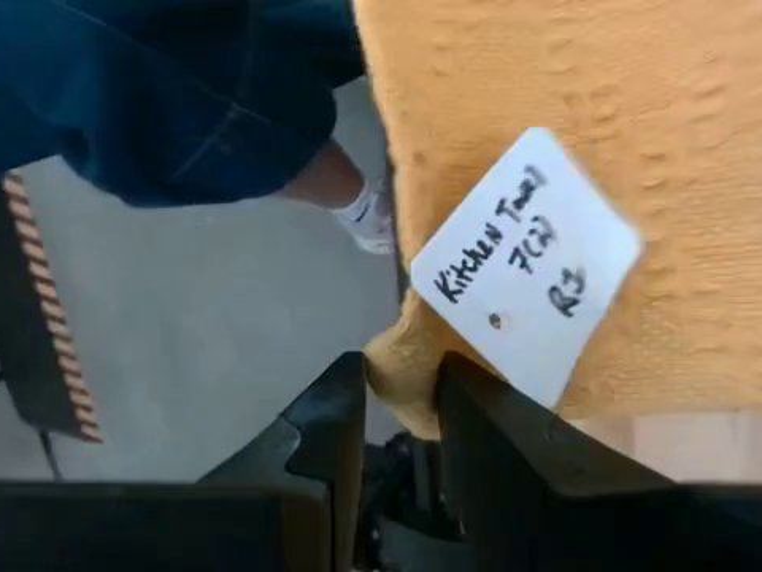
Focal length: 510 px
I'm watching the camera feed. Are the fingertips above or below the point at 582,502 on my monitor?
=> above
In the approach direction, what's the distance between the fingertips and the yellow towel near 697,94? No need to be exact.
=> 45 mm
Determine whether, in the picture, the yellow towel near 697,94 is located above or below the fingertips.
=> above
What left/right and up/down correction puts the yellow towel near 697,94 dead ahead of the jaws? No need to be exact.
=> right by 77 mm; up by 56 mm
